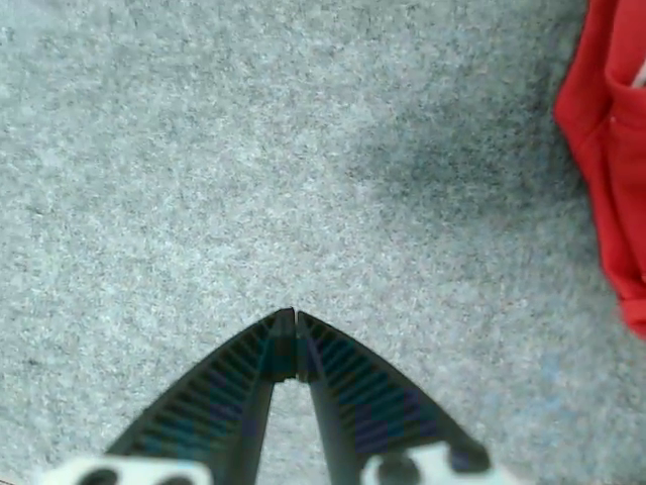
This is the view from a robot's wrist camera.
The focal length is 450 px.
Range to the spot at (532, 72) in cm?
About 16.4 cm
What is the distance between the camera and the spot at (296, 61) in cm?
About 18.1 cm
What's the z-distance of the spot at (30, 69) from the camera in cm?
About 20.5 cm
What's the range from the camera to the spot at (610, 80) in cm?
About 13.5 cm
What distance separates the spot at (388, 404) from the camera in cm?
About 9.2 cm
Where along the depth axis is the spot at (610, 98), counting from the camera in cm?
About 14.6 cm
Give me the direct distance from the spot at (388, 404) to the spot at (532, 72). (Unit: cm)
About 13.4 cm
Depth estimate for the spot at (74, 72), please. (Unit: cm)
About 20.1 cm
